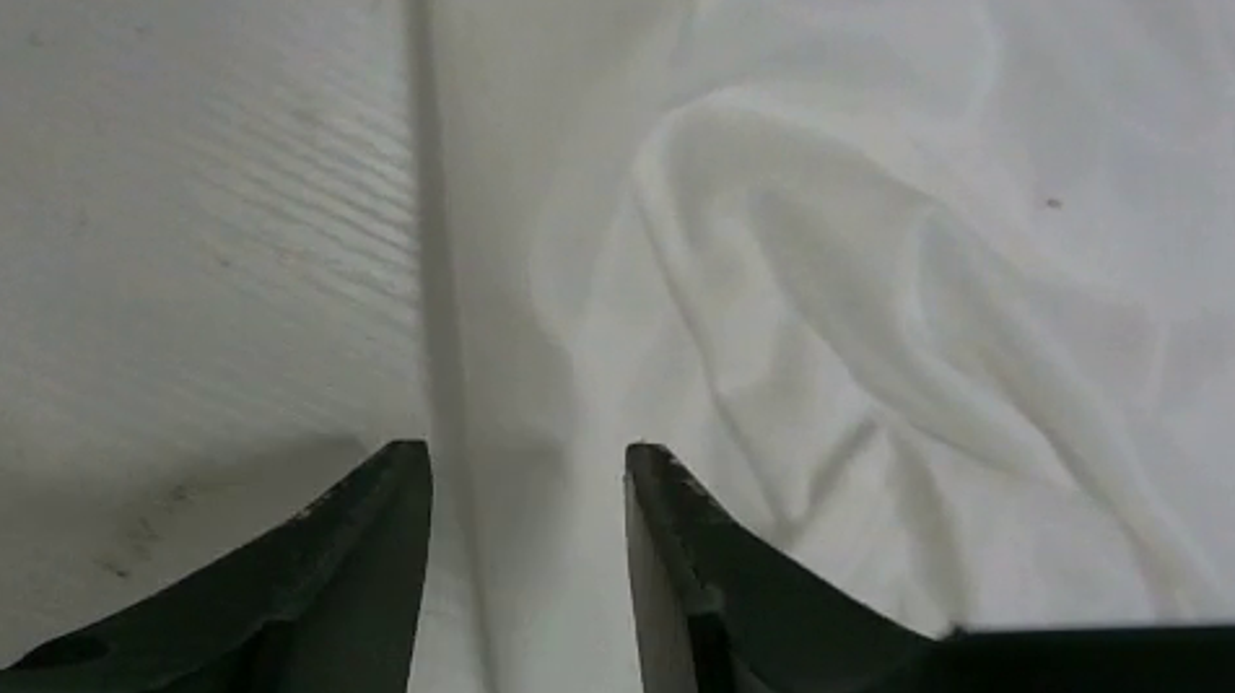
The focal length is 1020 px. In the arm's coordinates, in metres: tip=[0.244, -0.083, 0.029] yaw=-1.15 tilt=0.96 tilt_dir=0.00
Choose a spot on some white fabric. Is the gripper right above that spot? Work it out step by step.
White fabric: at (922, 81)
Where the gripper would land: (466, 452)
Offset right in the picture ≈ 0.100 m
Offset up in the picture ≈ 0.070 m
Picture right, in the arm's axes = (cos(yaw), sin(yaw)) = (cos(-1.15), sin(-1.15)) = (0.408, -0.913)
Picture up, in the arm's axes = (-sin(yaw), cos(yaw)) = (0.913, 0.408)
Move = offset right × picture right + offset up × picture up = 0.100 × (0.408, -0.913) + 0.070 × (0.913, 0.408) = (0.105, -0.063) m
Target = tip + move = (0.244, -0.083) + (0.105, -0.063) = (0.349, -0.146) m
Distance to move = √(0.105² + (-0.063)²) = 0.122 m
Lined up (within 0.02 m)? 0.122 ≥ 0.02, so no
